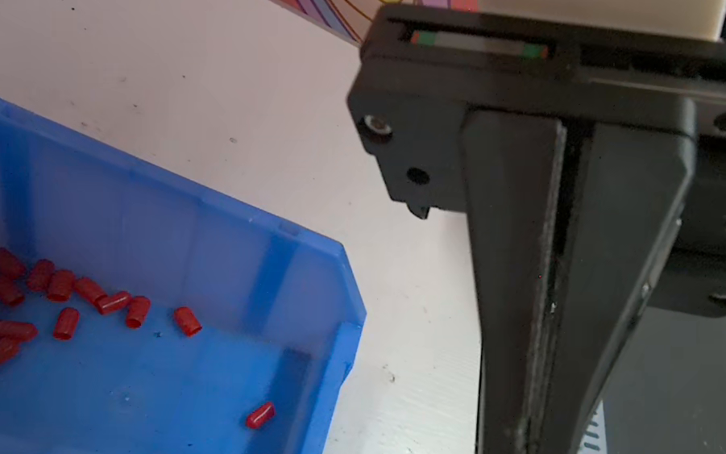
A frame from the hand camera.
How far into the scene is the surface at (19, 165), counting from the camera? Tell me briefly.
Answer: The surface at (19, 165) lies at roughly 35.1 centimeters from the camera.
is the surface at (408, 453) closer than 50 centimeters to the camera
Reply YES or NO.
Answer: YES
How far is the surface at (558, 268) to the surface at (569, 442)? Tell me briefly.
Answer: distance from the surface at (558, 268) to the surface at (569, 442) is roughly 3.0 centimeters
